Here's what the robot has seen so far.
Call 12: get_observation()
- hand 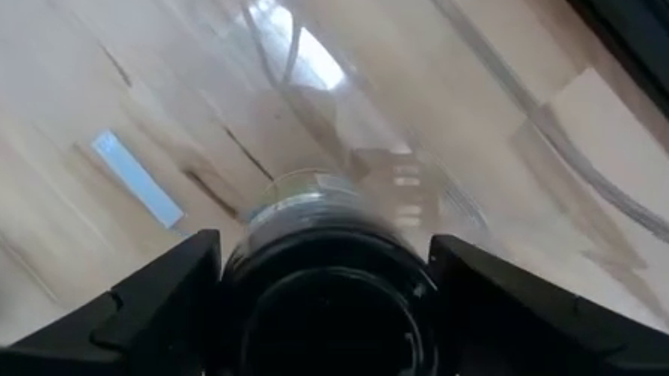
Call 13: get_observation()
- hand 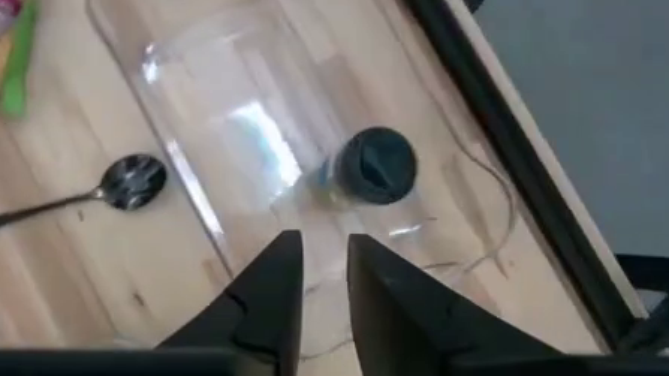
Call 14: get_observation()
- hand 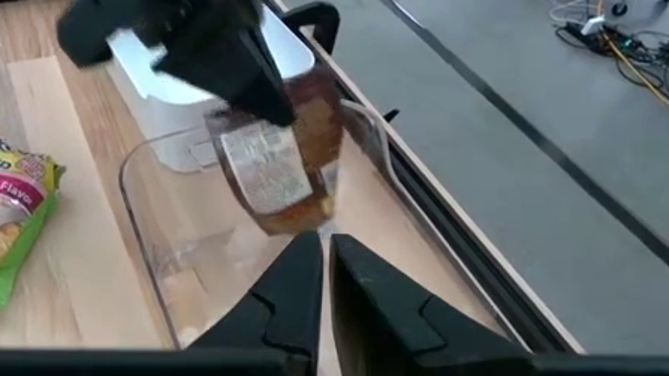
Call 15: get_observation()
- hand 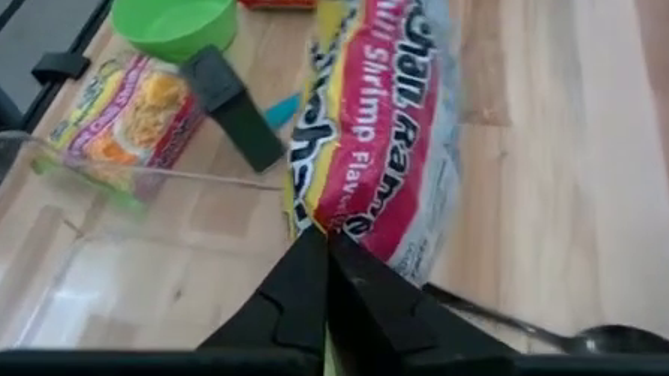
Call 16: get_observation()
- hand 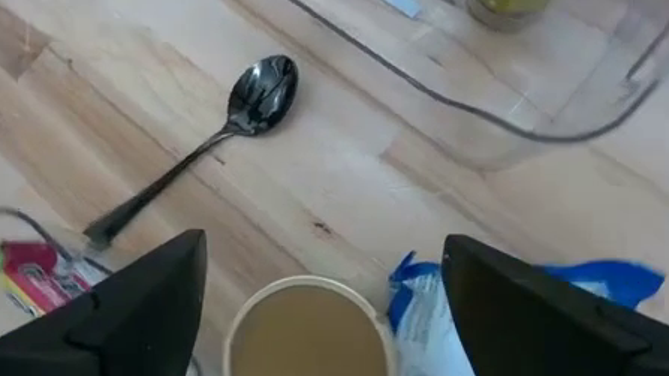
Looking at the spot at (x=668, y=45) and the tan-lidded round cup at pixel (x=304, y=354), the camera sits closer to the tan-lidded round cup at pixel (x=304, y=354).
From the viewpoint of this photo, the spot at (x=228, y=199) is 29 cm away.
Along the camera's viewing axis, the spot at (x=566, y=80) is 29 cm out.
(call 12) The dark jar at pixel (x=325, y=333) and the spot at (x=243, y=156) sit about 12 cm from each other.
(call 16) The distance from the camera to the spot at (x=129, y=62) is 31 cm.
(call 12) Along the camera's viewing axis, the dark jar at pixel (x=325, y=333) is 8 cm out.
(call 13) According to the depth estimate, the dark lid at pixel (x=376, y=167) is 28 cm from the camera.
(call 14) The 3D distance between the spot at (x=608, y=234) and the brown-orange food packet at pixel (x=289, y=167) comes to 177 cm.
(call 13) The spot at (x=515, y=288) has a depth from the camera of 41 cm.
